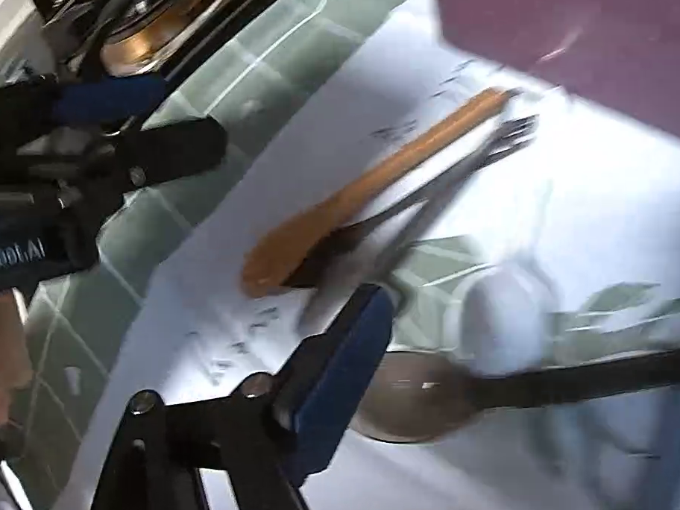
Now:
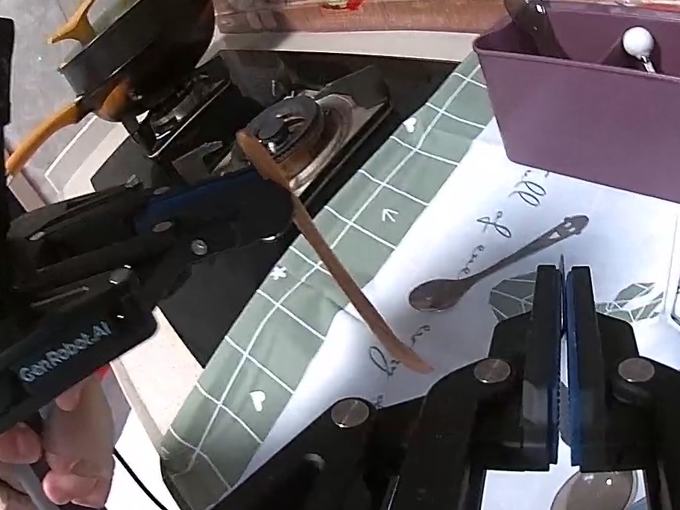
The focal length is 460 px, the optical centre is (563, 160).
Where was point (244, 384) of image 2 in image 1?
[58, 353]
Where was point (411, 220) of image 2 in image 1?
[282, 120]
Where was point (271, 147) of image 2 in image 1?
[141, 7]
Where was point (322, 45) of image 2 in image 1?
out of view
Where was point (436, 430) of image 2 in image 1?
on the gripper
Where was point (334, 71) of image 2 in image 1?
out of view
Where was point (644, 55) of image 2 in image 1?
out of view
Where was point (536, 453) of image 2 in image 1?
on the gripper
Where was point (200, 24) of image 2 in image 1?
out of view
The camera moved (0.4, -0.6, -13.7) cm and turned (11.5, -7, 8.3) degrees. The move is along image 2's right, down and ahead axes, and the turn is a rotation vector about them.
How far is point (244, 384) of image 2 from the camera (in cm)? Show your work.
Same point in image 1: (58, 353)
Lens distortion: too large to triangulate
Depth by eye ~ 24.6 cm
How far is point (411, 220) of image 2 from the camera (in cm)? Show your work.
Same point in image 1: (282, 120)
Lens distortion: too large to triangulate
Depth by eye ~ 35.6 cm
